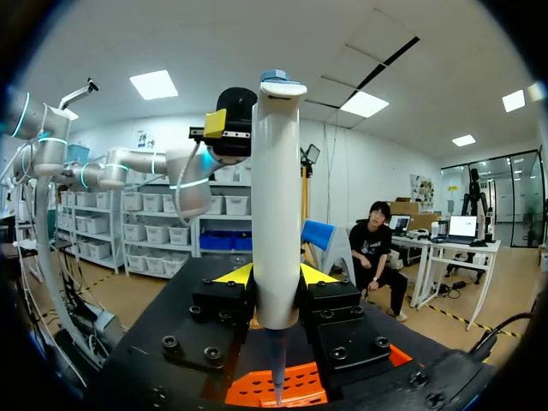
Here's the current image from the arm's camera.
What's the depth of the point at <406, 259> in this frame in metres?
The depth is 2.54 m.
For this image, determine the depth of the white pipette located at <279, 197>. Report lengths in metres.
About 0.07 m.
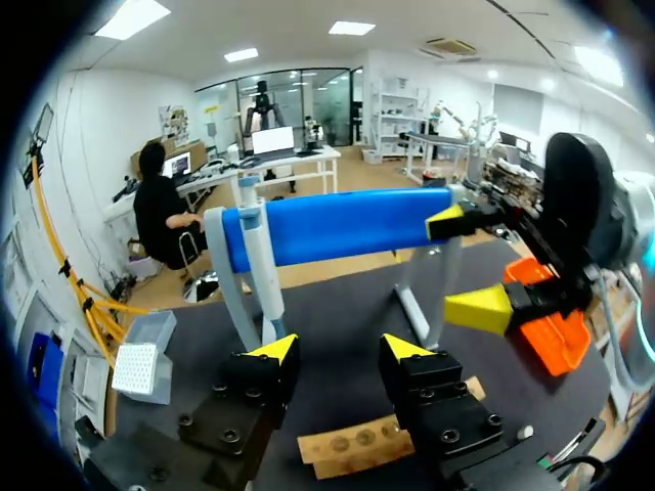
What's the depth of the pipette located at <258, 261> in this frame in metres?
The depth is 0.19 m.
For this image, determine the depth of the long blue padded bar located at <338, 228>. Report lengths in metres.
About 0.22 m.
